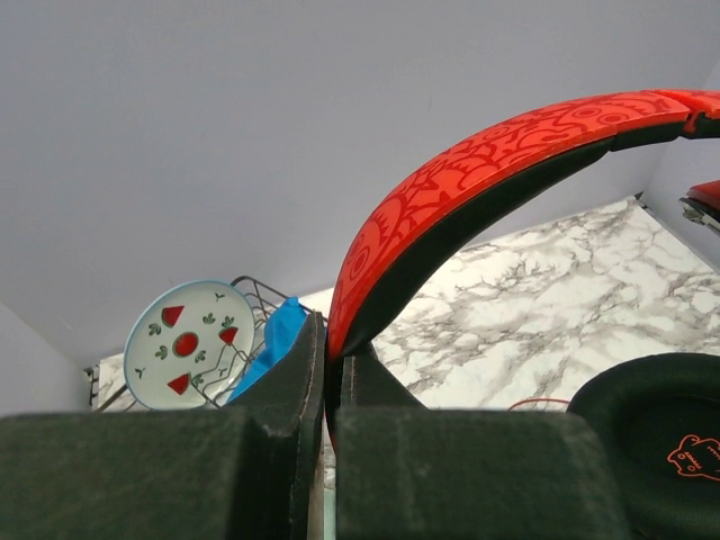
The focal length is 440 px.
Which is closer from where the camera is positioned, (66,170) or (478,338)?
(66,170)

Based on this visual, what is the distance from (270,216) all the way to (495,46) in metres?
0.397

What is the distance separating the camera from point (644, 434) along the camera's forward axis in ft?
0.535

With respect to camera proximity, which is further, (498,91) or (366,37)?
(498,91)

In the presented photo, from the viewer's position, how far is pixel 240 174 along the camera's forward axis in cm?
60.4

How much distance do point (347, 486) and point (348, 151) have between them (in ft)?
2.084

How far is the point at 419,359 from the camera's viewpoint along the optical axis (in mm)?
728

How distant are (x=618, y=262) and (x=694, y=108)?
852mm

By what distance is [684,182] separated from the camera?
0.876 metres

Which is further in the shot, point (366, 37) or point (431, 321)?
point (431, 321)

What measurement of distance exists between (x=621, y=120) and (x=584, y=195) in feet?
3.000

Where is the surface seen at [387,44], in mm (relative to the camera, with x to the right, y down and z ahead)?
(30, -286, 542)

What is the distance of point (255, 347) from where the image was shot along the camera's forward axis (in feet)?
2.406

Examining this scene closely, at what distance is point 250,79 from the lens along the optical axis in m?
0.518

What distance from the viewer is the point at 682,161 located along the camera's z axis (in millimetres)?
866

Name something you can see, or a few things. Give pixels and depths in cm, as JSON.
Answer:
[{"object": "strawberry plate", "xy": [186, 343], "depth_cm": 64.3}]

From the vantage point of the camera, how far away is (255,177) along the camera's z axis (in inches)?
24.16

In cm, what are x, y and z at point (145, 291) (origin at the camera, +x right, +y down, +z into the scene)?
(-34.5, 2.6, 69.6)
